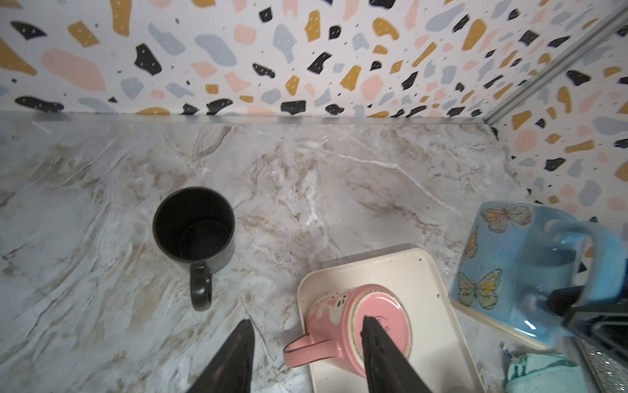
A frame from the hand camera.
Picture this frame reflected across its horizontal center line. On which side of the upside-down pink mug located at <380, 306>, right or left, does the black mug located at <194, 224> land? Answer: Left
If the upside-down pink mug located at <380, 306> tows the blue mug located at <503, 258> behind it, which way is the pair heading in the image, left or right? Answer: Left
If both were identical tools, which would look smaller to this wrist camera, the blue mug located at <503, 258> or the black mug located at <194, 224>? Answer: The black mug
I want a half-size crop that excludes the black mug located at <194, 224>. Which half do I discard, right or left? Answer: Left
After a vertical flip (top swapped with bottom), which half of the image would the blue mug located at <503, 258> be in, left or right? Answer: Right
